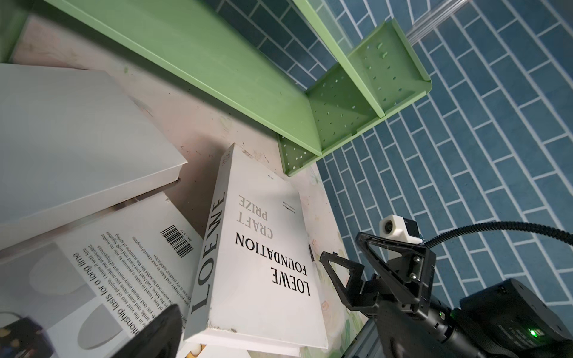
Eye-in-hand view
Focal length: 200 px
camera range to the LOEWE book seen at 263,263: 25.0 cm.
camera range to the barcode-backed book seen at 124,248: 20.9 cm.
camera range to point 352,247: 74.1 cm.
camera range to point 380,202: 68.2 cm.
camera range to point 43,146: 18.3 cm.
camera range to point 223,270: 20.5 cm.
